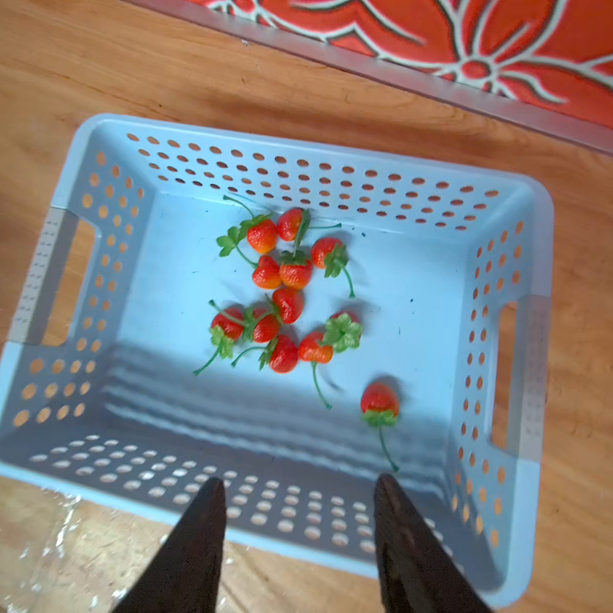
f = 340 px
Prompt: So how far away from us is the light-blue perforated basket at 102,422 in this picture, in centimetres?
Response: 26.9 cm

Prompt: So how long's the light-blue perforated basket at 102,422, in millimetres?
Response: 307 mm

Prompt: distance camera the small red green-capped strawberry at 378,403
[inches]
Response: 9.7 in

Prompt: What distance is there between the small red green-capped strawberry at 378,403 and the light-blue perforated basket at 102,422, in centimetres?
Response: 21.3 cm

